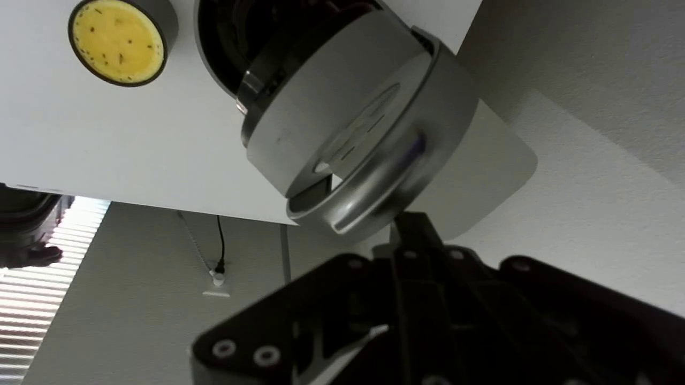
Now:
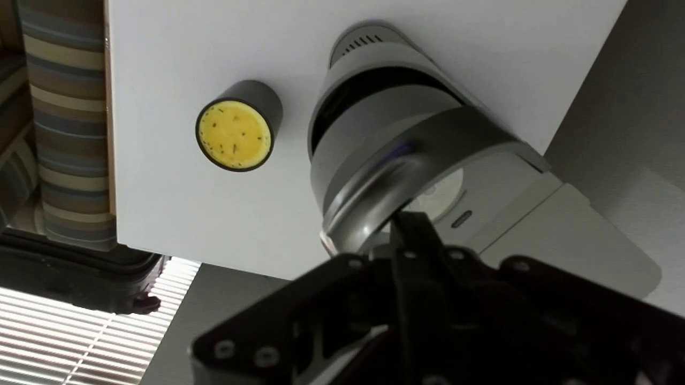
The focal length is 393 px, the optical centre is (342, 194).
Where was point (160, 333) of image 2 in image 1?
[64, 284]
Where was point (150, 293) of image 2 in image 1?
[48, 243]
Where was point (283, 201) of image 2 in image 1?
[188, 126]
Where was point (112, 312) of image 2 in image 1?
[4, 267]
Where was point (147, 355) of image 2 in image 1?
[49, 309]
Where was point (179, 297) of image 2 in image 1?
[84, 246]
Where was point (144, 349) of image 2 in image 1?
[45, 303]
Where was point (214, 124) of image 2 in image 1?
[91, 28]
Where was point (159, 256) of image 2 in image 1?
[56, 199]
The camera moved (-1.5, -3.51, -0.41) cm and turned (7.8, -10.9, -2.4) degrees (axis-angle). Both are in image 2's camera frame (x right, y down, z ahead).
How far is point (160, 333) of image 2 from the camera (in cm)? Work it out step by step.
Match in image 1: (64, 284)
Lens distortion: small
Corrected for the turn = (64, 284) rotated by (-7.8, 10.9, 2.4) degrees = (152, 320)
Disparity in y = 320 - 333 = -13 px
Pixels from centre = 320 - 194 = 126 px
Depth = (focal length * move down - pixels from centre * move ahead) / disparity = (393 * (-3.51) - 126 * (-0.41)) / (-13) = (-1379.43 - (-51.66)) / (-13) = -1327.77 / (-13) = 102.1 cm
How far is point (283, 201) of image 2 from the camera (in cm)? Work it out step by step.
Match in image 1: (188, 126)
Lens distortion: small
Corrected for the turn = (188, 126) rotated by (-7.8, 10.9, 2.4) degrees = (272, 178)
Disparity in y = 178 - 201 = -23 px
Pixels from centre = 178 - 194 = -16 px
Depth = (focal length * move down - pixels from centre * move ahead) / disparity = (393 * (-3.51) - (-16) * (-0.41)) / (-23) = (-1379.43 - 6.56) / (-23) = -1385.99 / (-23) = 60.3 cm
